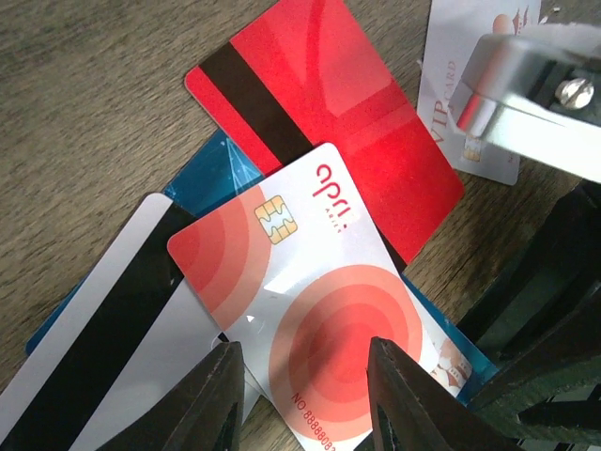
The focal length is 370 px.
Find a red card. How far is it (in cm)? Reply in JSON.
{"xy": [299, 82], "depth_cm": 10.4}
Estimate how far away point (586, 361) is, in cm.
9.5
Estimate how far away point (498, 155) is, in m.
0.139
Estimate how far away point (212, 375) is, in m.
0.073
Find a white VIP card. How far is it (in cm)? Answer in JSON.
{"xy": [460, 23], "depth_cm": 12.9}
